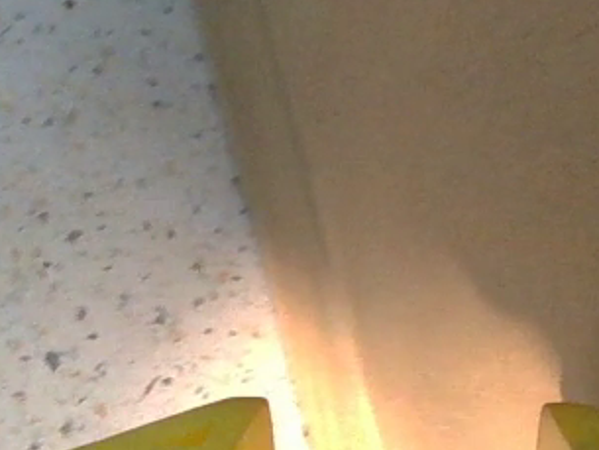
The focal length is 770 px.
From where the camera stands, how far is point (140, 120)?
201mm

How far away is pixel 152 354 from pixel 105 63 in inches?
2.90

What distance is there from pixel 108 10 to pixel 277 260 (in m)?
0.08

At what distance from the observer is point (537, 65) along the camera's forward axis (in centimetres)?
9.3

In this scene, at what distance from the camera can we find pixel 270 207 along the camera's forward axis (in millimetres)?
197

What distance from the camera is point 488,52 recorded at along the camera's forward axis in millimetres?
101

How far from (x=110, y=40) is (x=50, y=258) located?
56 millimetres

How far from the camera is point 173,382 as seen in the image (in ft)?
0.66

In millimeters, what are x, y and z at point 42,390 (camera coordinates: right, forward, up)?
(-58, 185, -37)

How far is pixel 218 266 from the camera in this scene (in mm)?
210

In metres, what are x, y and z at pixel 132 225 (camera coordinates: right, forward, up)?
(-0.041, 0.199, 0.000)

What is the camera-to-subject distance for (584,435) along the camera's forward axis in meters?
0.08

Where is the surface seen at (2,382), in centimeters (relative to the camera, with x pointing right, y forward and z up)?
(-6.5, 18.0, -3.4)

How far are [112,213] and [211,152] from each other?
3.2cm

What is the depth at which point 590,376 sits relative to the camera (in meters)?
0.09

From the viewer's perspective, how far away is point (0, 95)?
184 mm
